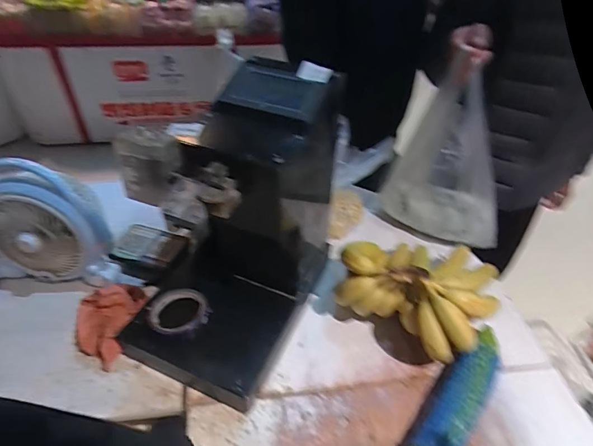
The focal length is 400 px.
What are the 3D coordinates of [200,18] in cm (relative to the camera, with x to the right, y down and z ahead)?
(-45.3, -96.5, 187.8)

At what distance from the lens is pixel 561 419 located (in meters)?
0.60

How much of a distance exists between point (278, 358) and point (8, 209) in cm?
52.4

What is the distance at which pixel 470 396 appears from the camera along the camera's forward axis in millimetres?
588

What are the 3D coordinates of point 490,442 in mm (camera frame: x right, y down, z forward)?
(288, 326, 591)

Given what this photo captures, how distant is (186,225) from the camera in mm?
447

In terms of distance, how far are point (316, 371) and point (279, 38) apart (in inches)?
54.03

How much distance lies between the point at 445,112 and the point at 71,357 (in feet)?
2.60

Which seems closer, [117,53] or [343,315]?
[343,315]

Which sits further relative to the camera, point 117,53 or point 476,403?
point 117,53

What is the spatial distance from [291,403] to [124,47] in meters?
2.06

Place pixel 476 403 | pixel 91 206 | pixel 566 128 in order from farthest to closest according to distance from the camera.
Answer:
pixel 566 128 > pixel 91 206 > pixel 476 403

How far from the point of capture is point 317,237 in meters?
0.84

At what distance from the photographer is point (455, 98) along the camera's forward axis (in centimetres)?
70.9

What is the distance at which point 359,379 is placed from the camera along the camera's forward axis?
2.183 ft

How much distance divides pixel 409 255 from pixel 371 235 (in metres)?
0.11

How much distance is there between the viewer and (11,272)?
0.78 meters

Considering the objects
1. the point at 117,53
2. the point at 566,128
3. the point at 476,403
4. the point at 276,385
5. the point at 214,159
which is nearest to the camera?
the point at 214,159

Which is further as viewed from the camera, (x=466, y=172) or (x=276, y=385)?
(x=466, y=172)

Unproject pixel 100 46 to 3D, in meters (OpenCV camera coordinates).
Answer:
(-1.002, -0.902, 2.033)

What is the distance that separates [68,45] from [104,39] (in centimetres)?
17.6

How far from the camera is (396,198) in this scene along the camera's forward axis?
0.90 metres

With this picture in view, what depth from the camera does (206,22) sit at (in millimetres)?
1835
